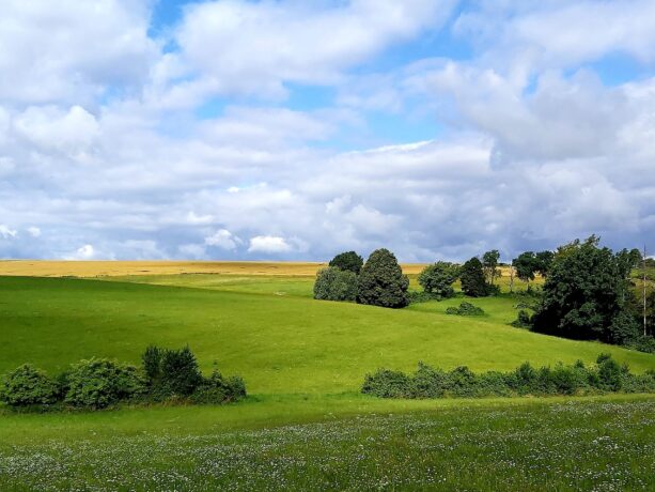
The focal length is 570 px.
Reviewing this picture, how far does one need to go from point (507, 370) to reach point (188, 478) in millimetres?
55429

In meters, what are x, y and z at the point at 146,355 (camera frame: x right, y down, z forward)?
(-14.85, 9.05, 47.13)

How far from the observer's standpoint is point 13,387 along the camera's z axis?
139 feet

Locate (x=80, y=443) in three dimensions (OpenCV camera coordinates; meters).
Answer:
(-12.07, 9.67, 28.07)

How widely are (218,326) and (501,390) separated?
41930 millimetres

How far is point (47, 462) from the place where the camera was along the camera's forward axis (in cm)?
2015

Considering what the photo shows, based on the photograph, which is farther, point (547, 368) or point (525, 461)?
point (547, 368)

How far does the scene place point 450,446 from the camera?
17.6 metres

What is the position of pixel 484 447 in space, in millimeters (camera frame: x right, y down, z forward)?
(4658, 5981, 16818)

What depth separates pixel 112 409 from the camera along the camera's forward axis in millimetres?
43651

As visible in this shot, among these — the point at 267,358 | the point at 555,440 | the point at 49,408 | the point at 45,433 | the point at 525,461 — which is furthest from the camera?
the point at 267,358

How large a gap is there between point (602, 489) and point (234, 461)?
10480 millimetres

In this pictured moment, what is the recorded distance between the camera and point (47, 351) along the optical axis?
203 ft

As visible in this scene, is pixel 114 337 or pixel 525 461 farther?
pixel 114 337

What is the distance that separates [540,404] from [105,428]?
27003 millimetres

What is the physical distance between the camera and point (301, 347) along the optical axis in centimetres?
7217

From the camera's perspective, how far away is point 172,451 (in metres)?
21.8

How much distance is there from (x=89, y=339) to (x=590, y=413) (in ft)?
196

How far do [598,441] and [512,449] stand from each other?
262 centimetres

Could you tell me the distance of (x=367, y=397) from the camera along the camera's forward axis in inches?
2008

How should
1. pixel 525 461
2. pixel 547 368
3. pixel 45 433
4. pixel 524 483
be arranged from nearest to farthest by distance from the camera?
pixel 524 483
pixel 525 461
pixel 45 433
pixel 547 368

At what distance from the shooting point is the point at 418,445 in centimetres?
1834

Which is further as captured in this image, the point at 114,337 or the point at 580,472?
the point at 114,337
